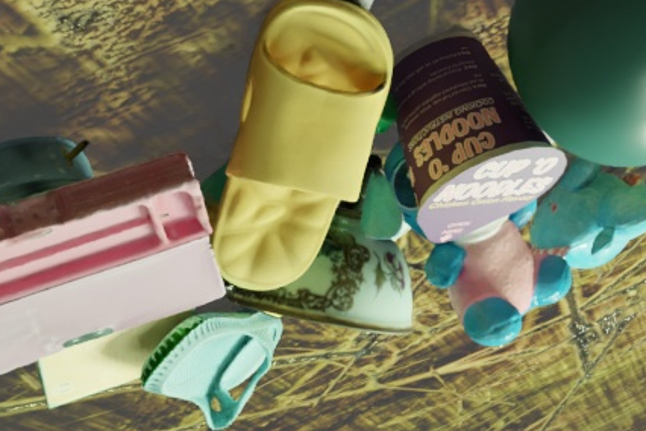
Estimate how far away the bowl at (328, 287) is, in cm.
117.8
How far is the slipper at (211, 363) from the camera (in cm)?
132.7
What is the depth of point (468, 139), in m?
1.014
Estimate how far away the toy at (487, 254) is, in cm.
118.1
